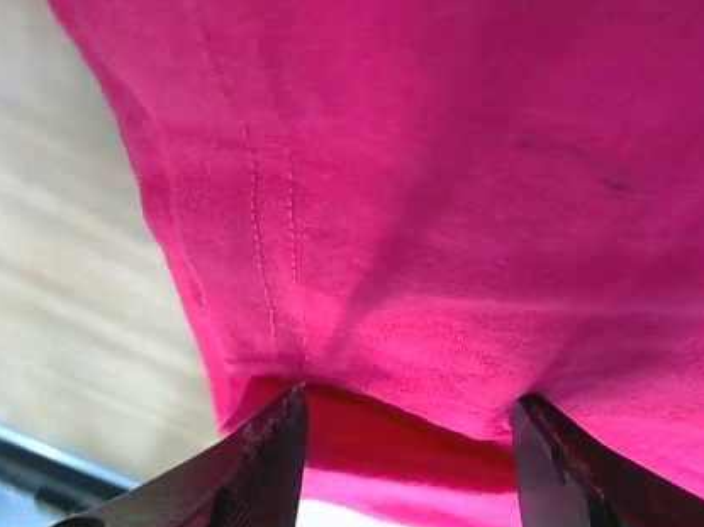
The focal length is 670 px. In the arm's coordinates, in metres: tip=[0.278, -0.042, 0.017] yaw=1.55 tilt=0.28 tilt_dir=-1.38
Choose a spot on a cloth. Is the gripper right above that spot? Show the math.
Cloth: at (628, 170)
Where the gripper would land: (419, 393)
Offset right in the picture: about 0.029 m
Offset up in the picture: about 0.071 m
Picture right, in the arm's axes = (cos(yaw), sin(yaw)) = (cos(1.55), sin(1.55)) = (0.021, 1.000)
Picture up, in the arm's axes = (-sin(yaw), cos(yaw)) = (-1.000, 0.021)
Move = offset right * picture right + offset up * picture up = 0.029 * (0.021, 1.000) + 0.071 * (-1.000, 0.021) = (-0.070, 0.030) m
New position = tip + move = (0.278, -0.042) + (-0.070, 0.030) = (0.208, -0.012) m
Distance to move = sqrt((-0.070)^2 + 0.030^2) = 0.076 m
Lined up (within 0.02 m)? 0.076 >= 0.02, so no
